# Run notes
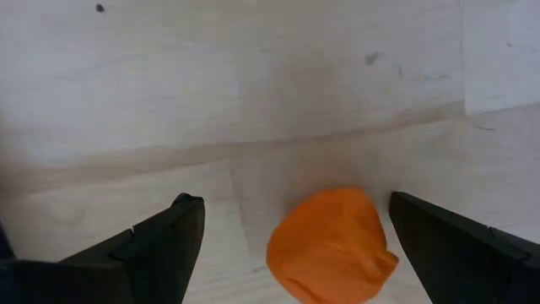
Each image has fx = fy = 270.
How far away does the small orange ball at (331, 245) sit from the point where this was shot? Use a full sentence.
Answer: The small orange ball at (331, 245) lies at roughly 88 millimeters from the camera.
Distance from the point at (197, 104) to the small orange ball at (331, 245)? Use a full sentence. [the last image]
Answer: As the crow flies, the small orange ball at (331, 245) to the point at (197, 104) is 72 millimeters.
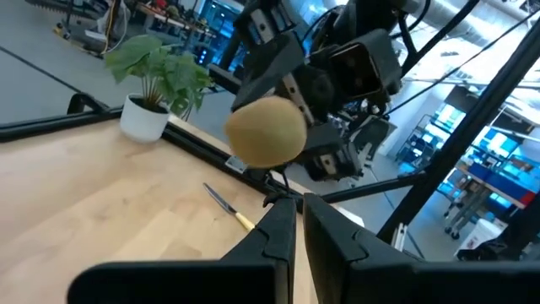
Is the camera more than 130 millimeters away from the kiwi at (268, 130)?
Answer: yep
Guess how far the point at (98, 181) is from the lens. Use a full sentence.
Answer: The point at (98, 181) lies at roughly 439 millimeters from the camera.
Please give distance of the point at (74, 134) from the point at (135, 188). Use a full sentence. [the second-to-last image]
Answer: Measured point to point, the point at (74, 134) and the point at (135, 188) are 34 millimeters apart.
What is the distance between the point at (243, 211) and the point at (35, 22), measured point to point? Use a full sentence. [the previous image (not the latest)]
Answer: The Euclidean distance from the point at (243, 211) to the point at (35, 22) measures 111 millimeters.
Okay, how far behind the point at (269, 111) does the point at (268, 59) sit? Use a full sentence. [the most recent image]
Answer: Subtracting the depth of the point at (269, 111) from that of the point at (268, 59) gives 61 millimeters.
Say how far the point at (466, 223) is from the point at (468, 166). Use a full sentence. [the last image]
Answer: The Euclidean distance from the point at (466, 223) to the point at (468, 166) measures 932 millimeters.
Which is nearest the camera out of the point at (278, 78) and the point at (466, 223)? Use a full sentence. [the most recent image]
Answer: Between the point at (278, 78) and the point at (466, 223), the one that comes first in depth is the point at (278, 78).
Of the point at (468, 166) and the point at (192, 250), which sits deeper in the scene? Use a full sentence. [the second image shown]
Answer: As for the point at (468, 166) and the point at (192, 250), the farther away is the point at (468, 166).
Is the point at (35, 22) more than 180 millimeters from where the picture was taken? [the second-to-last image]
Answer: nope
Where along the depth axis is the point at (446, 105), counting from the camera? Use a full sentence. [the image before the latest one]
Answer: The distance from the camera to the point at (446, 105) is 98 millimeters.
